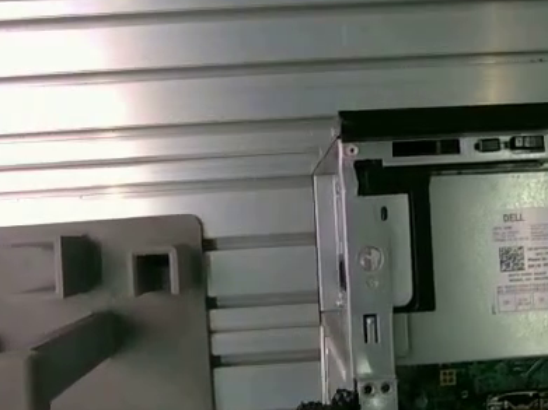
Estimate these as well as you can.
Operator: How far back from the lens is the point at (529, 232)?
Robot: about 22.2 centimetres
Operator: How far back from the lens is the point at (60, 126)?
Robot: about 38.2 centimetres
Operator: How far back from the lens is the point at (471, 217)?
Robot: about 22.2 centimetres
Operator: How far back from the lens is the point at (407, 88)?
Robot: about 38.2 centimetres
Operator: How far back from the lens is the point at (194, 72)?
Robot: about 38.4 centimetres
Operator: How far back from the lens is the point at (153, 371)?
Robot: about 37.0 centimetres
